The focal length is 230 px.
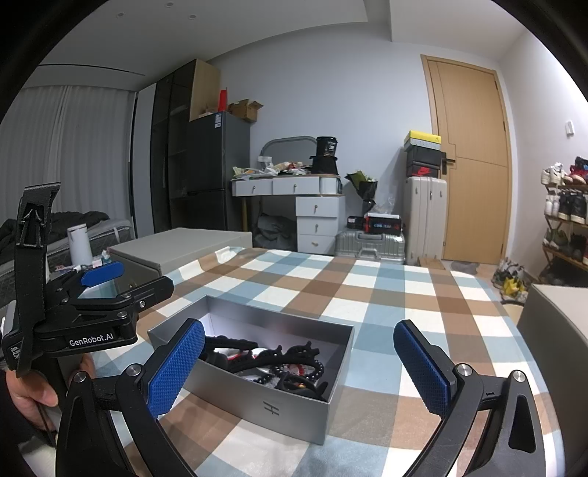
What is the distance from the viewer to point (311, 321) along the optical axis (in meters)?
0.215

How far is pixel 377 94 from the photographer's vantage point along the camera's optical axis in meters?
1.668

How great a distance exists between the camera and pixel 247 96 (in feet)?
6.816

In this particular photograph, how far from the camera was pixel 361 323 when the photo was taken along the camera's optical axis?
31.1 centimetres

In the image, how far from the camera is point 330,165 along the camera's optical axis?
5.510 ft

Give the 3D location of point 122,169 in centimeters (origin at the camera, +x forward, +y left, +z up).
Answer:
(231.8, 253.5, 122.2)

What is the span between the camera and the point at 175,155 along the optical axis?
2082 mm

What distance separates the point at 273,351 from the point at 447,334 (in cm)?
23.9

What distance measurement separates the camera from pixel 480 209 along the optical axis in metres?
1.644

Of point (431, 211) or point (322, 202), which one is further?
point (322, 202)

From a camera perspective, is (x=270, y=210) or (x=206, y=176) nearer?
(x=206, y=176)

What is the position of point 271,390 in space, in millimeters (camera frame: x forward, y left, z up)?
(129, 19, -89)

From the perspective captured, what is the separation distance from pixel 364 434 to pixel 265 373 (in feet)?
0.375

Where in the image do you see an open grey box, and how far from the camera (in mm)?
(294, 414), 130 mm

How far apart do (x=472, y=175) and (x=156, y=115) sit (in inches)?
142.71

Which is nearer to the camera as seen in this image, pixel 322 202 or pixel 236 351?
pixel 236 351

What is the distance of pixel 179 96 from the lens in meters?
1.871

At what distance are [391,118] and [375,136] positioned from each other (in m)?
0.250
